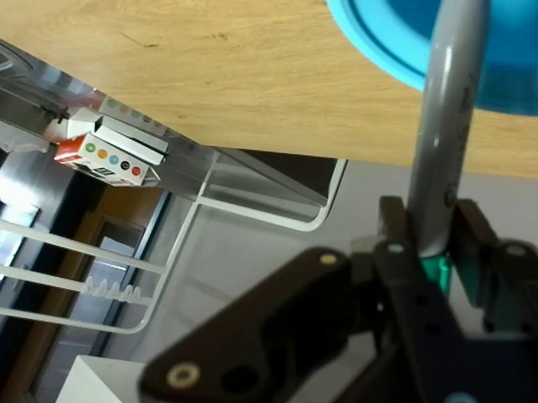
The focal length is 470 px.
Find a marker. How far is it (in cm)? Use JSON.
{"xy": [447, 106], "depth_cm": 13.2}
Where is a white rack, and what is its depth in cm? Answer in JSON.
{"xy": [174, 249], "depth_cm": 144.4}
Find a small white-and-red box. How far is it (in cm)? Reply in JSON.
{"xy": [110, 158], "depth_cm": 112.1}
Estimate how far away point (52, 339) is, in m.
2.117
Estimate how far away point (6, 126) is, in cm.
158.1
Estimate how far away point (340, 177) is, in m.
1.118
